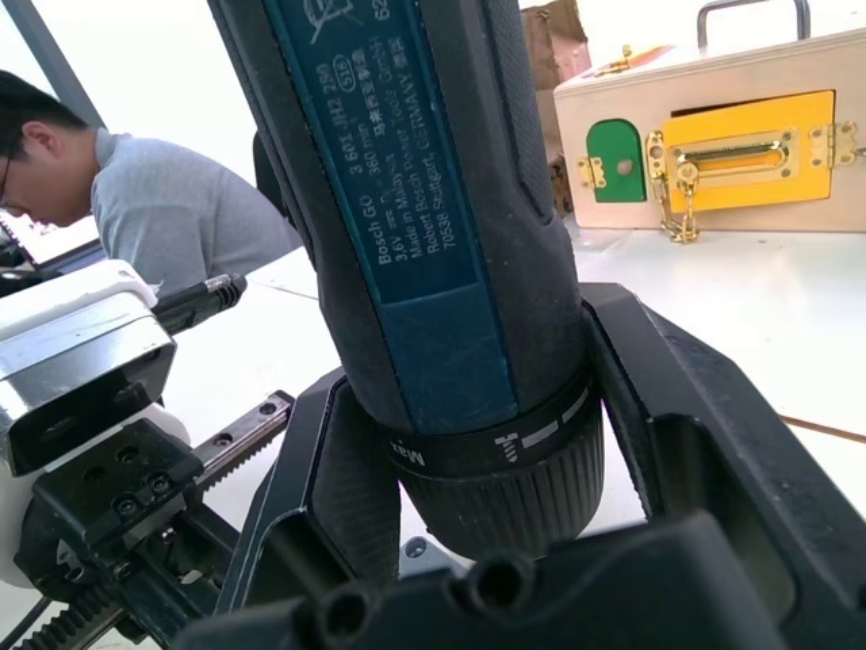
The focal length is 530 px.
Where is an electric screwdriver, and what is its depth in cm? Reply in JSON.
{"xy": [395, 111], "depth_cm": 5.7}
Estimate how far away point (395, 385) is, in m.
0.069
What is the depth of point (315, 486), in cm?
6.3
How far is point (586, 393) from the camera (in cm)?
7.6
